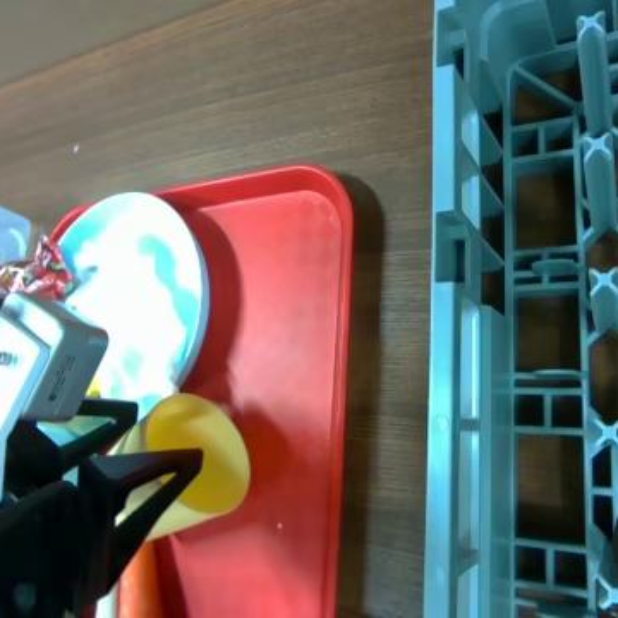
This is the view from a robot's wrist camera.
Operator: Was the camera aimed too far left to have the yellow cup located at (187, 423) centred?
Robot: no
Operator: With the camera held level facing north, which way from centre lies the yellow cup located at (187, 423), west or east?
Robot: west
